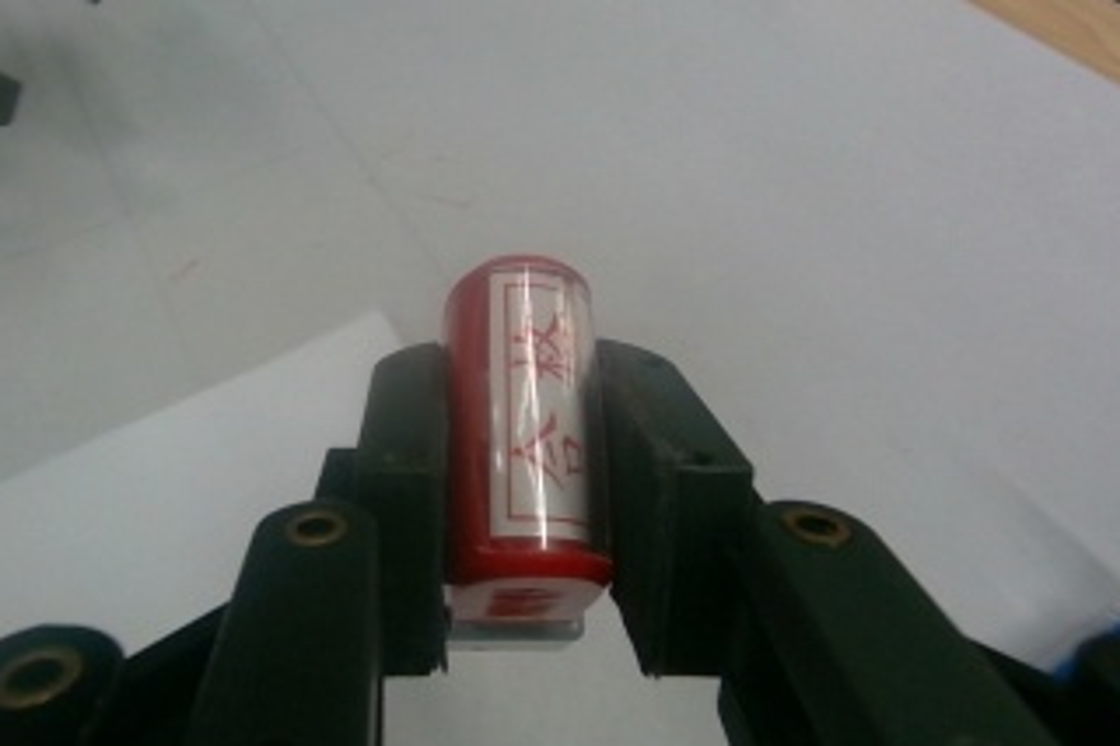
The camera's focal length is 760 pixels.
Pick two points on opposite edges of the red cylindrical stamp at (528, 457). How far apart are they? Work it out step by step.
Real size ≈ 4.7 cm
Edges: (525, 257), (531, 621)
Apparent size = √((531 - 525)² + (621 - 257)²) = 364 px
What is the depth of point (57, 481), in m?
0.230
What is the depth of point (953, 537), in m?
0.212
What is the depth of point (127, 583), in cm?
21.2
